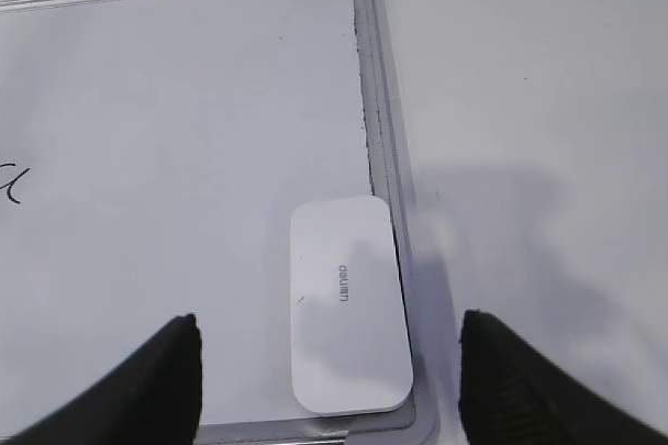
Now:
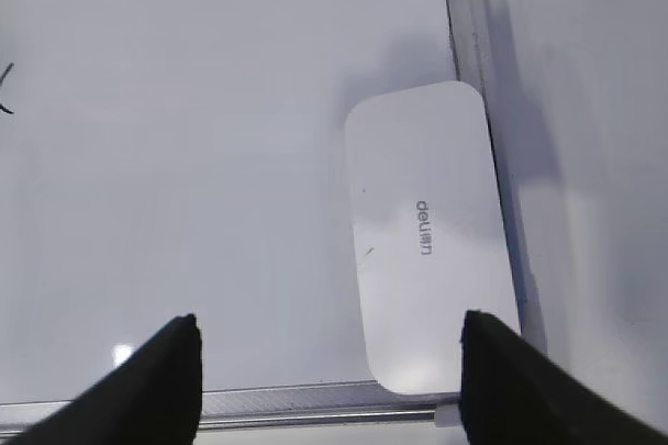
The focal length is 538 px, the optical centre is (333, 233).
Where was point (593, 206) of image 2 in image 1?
[469, 292]
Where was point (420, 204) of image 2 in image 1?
[341, 267]
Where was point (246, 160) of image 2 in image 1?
[210, 247]
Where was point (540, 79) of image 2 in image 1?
[431, 209]
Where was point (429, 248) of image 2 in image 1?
[346, 297]
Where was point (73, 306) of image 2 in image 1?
[32, 354]
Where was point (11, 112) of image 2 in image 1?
[18, 202]
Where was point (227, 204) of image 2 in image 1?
[189, 278]
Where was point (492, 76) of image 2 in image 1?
[398, 203]
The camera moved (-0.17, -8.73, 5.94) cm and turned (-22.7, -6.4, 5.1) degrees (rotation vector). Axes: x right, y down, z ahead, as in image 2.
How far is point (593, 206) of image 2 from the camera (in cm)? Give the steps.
In image 1: (469, 292)
Lens distortion: small
With the camera's turn undone = (469, 292) rotated by (22.7, 6.4, -5.1) degrees = (538, 56)
Shift in y = 56 - 206 = -150 px
Pixels from centre = 56 - 233 = -177 px
Depth = (focal length * move down - pixels from centre * move ahead) / shift = (538 * (-8.73) - (-177) * 5.94) / (-150) = (-4696.74 - (-1051.38)) / (-150) = -3645.36 / (-150) = 24.3 cm
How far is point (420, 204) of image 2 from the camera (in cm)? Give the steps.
In image 1: (341, 267)
Lens distortion: small
With the camera's turn undone = (341, 267) rotated by (22.7, 6.4, -5.1) degrees = (398, 42)
Shift in y = 42 - 204 = -162 px
Pixels from centre = 42 - 233 = -191 px
Depth = (focal length * move down - pixels from centre * move ahead) / shift = (538 * (-8.73) - (-191) * 5.94) / (-162) = (-4696.74 - (-1134.54)) / (-162) = -3562.2 / (-162) = 22.0 cm
